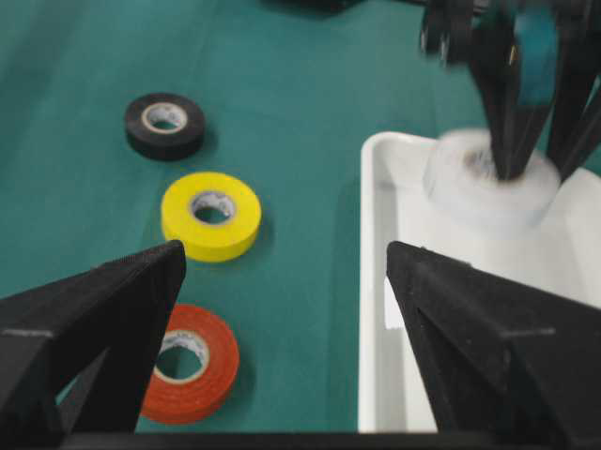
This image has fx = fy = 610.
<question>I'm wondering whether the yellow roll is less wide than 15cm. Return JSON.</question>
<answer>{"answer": true}</answer>
